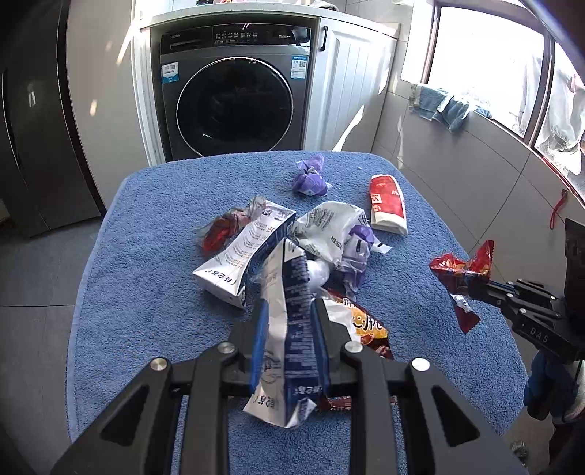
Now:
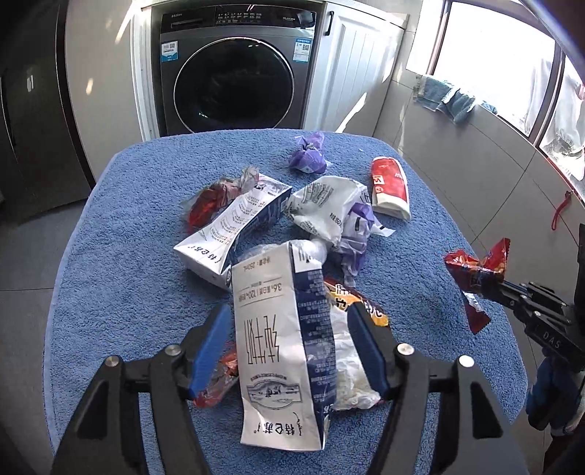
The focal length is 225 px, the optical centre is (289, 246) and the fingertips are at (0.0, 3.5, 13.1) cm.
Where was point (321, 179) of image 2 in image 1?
[322, 205]
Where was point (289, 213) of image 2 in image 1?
[294, 236]
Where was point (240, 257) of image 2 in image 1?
[251, 278]
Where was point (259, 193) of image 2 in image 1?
[266, 219]
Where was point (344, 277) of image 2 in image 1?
[346, 292]
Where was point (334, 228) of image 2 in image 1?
[335, 250]
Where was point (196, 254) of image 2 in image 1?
[213, 278]
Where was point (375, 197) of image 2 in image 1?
[373, 216]
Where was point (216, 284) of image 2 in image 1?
[233, 303]
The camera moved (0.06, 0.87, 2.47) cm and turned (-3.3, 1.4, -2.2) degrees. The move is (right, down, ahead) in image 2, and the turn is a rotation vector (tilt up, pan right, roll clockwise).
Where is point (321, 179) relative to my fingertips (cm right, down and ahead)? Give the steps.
Match in image 1: (322, 205)
Lens distortion: too large to triangulate
Depth by eye: about 21.6 cm
Right of the camera: about 3.2 cm
Down from the camera: about -6.6 cm
Offset = (right, down, depth) - fingertips = (3.2, -6.6, 21.6) - (0.0, 3.5, 13.1) = (3.2, -10.1, 8.5) cm
Would the fingertips close on that exact spot? no
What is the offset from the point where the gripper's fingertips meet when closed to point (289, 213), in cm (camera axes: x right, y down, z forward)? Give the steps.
Match in image 1: (294, 236)
Lens distortion: too large to triangulate
Depth by eye: about 22.3 cm
Right of the camera = (x - centre x) * depth / focal length = (289 - 289) * 22.3 / 225 = 0.0 cm
Down from the camera = (y - centre y) * depth / focal length = (213 - 246) * 22.3 / 225 = -3.3 cm
Offset = (right, down, depth) - fingertips = (0.0, -3.3, 22.3) - (0.0, 3.5, 13.1) = (0.0, -6.8, 9.2) cm
Would the fingertips close on that exact spot? no
